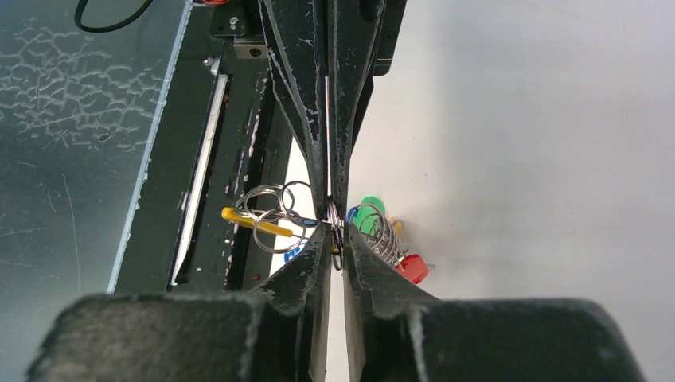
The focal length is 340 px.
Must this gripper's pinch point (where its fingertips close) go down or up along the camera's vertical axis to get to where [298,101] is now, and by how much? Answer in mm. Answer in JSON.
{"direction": "up", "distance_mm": 51}

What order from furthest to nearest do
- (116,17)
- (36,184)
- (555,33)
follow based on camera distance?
(116,17) > (36,184) > (555,33)

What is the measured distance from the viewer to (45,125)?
414 millimetres

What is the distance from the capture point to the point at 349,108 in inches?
5.00

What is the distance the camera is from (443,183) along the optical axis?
1.025 ft

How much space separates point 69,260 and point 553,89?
0.516 m

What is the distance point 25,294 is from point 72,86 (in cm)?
24.8

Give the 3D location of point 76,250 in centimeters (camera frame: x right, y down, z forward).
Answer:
(-28.3, 6.3, 36.2)

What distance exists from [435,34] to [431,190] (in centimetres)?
16.7

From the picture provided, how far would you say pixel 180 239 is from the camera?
0.344 m

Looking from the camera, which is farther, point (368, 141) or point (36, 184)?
point (36, 184)

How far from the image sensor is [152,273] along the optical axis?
339 mm

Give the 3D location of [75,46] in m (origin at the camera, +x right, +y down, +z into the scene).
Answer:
(-0.344, -0.187, 0.438)

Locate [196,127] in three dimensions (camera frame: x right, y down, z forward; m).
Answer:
(-0.158, -0.069, 0.372)

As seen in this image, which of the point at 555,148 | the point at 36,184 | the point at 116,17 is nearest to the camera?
the point at 555,148

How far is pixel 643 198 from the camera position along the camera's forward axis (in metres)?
0.279

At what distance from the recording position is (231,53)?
39.2 cm

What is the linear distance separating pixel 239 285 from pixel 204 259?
4.2 cm

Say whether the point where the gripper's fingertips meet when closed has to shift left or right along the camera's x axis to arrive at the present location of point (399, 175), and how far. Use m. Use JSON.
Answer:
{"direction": "right", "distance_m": 0.057}

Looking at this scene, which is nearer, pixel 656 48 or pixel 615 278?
pixel 615 278

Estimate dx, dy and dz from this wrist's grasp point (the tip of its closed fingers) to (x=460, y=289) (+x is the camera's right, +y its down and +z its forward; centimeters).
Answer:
(10.3, 6.6, 13.8)

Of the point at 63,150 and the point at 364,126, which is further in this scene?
the point at 63,150

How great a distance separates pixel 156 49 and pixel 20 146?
0.204 metres

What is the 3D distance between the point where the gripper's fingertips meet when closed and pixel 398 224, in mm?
167

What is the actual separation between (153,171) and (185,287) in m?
0.132

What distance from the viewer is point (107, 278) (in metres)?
0.347

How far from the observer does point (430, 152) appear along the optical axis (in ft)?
1.056
